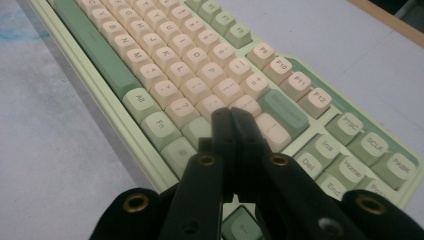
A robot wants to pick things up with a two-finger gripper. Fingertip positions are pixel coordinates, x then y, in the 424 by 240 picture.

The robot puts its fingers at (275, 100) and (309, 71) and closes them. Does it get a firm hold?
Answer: Yes

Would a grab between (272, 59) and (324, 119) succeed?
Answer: No

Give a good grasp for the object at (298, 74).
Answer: [[278, 99], [307, 71]]

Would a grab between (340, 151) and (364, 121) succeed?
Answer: Yes

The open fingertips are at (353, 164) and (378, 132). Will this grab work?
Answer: Yes

